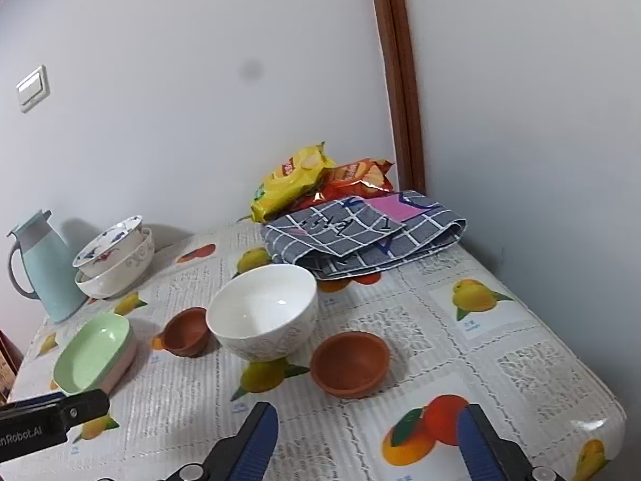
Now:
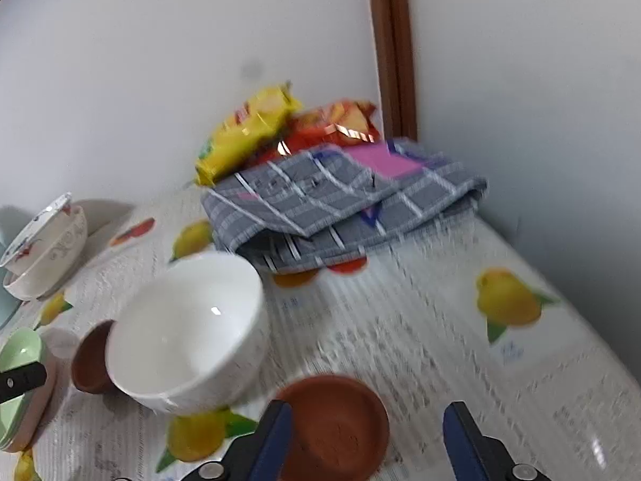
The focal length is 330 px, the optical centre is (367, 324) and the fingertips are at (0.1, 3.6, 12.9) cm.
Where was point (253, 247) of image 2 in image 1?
[304, 263]
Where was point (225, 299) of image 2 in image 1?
[287, 293]
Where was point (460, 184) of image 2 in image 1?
[447, 224]
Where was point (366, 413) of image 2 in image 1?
[377, 353]
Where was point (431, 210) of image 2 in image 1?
[426, 242]
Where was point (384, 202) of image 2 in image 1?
[394, 237]
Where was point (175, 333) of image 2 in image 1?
[248, 316]
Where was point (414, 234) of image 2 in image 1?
[414, 258]
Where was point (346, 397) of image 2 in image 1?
[365, 346]
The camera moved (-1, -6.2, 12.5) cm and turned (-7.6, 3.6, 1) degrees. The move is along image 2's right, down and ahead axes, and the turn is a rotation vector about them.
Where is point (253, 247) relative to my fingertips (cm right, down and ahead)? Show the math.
In image 1: (304, 263)
Lens distortion: too large to triangulate
Estimated depth ≈ 26.6 cm
Right of the camera ≈ -9.8 cm
Down from the camera ≈ -6.7 cm
From the fingertips = (right, down, depth) - fingertips = (-9.8, -6.7, 26.6) - (0.1, 3.6, 12.9) = (-9.9, -10.3, 13.7) cm
Between the fingers? no
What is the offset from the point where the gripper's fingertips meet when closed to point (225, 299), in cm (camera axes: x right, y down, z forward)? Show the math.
In image 1: (287, 293)
Lens distortion: small
Without the rotation = (287, 293) rotated by (7.6, -3.6, -1) degrees = (262, 249)
Disparity in y = 249 - 299 = -50 px
Pixels from centre = 249 - 324 = -75 px
Depth = (focal length × move down - pixels from centre × move ahead) / disparity = (330 × (-6.2) - (-75) × 12.5) / (-50) = (-2046 - (-937.5)) / (-50) = -1108.5 / (-50) = 22.2 cm
Right of the camera ≈ -10.3 cm
Down from the camera ≈ -1.8 cm
From the fingertips = (right, down, depth) - fingertips = (-10.3, -1.8, 22.2) - (0.1, 3.6, 12.9) = (-10.4, -5.4, 9.3) cm
Between the fingers? no
